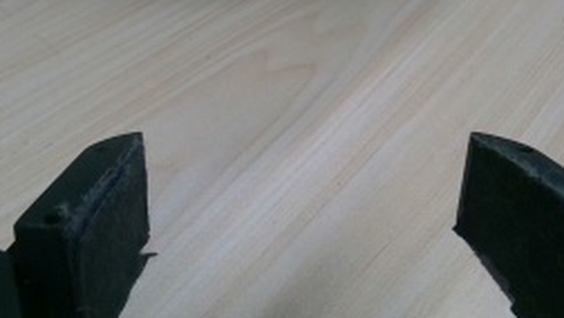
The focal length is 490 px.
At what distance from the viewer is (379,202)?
0.188 m

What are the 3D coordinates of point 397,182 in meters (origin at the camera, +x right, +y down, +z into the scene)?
(0.045, 0.009, 0.193)

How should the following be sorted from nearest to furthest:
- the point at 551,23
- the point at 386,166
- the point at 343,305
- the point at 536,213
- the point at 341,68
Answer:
1. the point at 536,213
2. the point at 343,305
3. the point at 386,166
4. the point at 341,68
5. the point at 551,23

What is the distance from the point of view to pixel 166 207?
17.5 cm

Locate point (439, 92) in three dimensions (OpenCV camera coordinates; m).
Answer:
(0.072, -0.030, 0.224)

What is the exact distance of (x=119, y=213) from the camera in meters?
0.083

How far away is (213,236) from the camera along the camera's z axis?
0.563 ft

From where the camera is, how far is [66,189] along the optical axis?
0.074 metres

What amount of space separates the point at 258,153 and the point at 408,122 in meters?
0.068

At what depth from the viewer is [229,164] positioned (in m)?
0.189

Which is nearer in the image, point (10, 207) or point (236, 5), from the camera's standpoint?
point (10, 207)

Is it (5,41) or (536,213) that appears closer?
(536,213)

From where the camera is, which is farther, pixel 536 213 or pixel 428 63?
pixel 428 63

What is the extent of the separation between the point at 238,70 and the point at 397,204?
0.090 meters

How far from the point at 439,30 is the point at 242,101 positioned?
0.114 meters

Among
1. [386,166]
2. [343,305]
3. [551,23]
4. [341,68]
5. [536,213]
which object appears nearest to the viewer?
[536,213]

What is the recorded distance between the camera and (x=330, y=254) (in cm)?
17.3

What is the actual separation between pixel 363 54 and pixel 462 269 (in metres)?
0.108

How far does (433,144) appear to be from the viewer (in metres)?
0.207

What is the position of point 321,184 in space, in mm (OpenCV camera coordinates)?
(15, 10, 189)

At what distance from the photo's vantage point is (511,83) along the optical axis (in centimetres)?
23.3

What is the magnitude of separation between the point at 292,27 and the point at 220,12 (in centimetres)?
3.6
